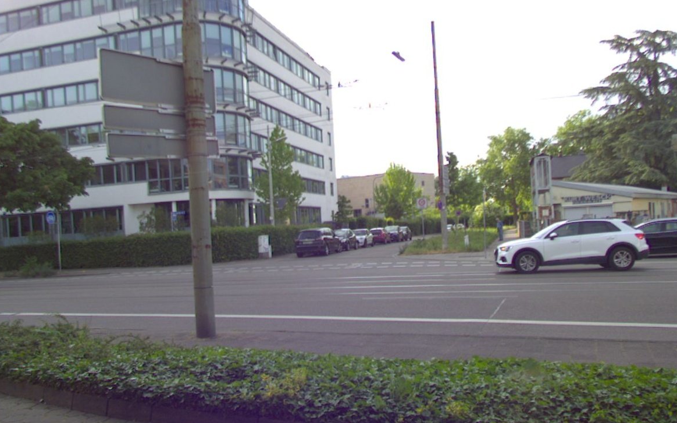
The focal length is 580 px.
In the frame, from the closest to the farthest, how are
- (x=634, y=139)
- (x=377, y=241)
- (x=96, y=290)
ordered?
1. (x=96, y=290)
2. (x=377, y=241)
3. (x=634, y=139)

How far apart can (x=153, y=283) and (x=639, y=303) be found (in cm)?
1760

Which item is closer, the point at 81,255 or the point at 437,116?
the point at 437,116

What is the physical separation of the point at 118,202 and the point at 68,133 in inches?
321

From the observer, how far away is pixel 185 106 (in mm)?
9343

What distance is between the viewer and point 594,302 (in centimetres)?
1157

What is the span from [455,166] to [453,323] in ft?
100

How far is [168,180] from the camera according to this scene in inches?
1622

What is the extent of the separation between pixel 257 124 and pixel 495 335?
45602 mm

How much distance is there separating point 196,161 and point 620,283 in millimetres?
10935

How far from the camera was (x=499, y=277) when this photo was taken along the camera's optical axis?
17.5 meters

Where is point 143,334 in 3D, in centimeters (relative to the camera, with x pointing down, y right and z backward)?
(215, -350, -1023)

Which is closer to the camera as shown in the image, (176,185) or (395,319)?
(395,319)

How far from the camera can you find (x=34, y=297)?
19.2 metres

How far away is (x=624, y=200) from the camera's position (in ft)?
135

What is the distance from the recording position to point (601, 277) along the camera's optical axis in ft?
52.7

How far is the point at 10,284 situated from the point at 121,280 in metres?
6.14

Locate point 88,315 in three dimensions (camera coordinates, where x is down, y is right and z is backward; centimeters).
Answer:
(245, -609, -1382)

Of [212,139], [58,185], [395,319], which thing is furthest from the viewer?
[58,185]

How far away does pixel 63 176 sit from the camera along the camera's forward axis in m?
31.6

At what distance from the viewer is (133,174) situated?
139 feet

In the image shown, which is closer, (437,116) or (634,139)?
(437,116)

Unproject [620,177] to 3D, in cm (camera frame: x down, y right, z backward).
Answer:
(-437, 3807, -7988)
